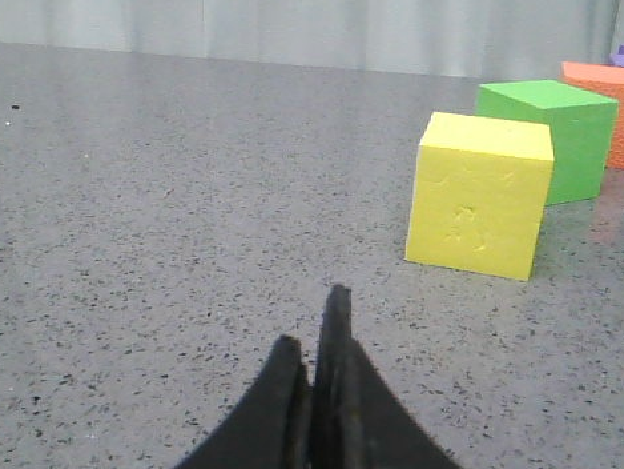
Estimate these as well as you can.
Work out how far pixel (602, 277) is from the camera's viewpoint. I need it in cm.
about 31.8 cm

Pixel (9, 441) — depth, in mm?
about 206 mm

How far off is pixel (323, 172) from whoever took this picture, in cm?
about 43.3 cm

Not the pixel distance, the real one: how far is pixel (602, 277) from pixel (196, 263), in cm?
about 19.7 cm

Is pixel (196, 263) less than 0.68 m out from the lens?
yes

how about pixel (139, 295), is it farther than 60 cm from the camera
no

